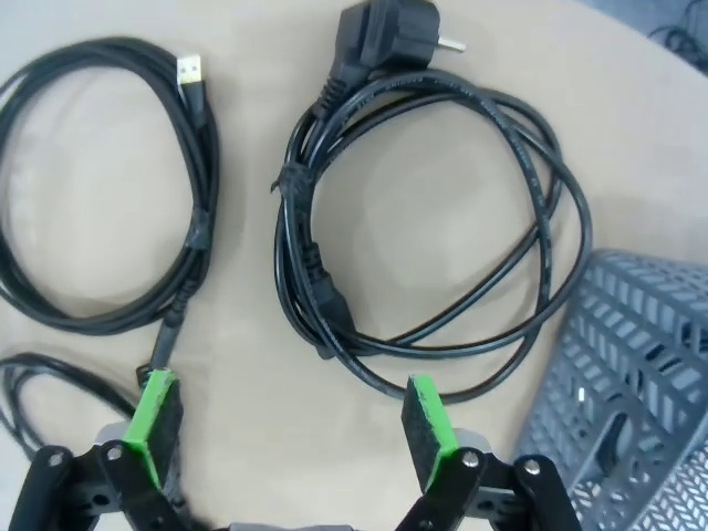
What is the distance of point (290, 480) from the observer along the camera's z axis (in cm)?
25.8

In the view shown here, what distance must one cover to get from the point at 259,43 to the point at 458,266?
151mm

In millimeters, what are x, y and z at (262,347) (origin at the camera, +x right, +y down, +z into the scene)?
(-51, 40, 219)

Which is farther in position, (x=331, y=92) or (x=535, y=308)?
(x=535, y=308)

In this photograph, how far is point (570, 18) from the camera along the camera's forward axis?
164 millimetres

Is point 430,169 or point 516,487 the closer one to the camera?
point 516,487

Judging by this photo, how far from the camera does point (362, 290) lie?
21.1 centimetres

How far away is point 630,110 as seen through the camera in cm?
18.3

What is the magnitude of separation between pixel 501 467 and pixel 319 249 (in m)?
0.127

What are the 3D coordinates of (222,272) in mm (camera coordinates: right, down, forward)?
(-68, -2, 202)

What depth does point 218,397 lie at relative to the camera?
0.752ft

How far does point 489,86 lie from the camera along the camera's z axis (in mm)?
177

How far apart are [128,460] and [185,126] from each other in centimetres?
14.1

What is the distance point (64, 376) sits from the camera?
20.1 centimetres

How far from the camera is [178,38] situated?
0.520 ft

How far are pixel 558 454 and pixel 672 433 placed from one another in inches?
3.88
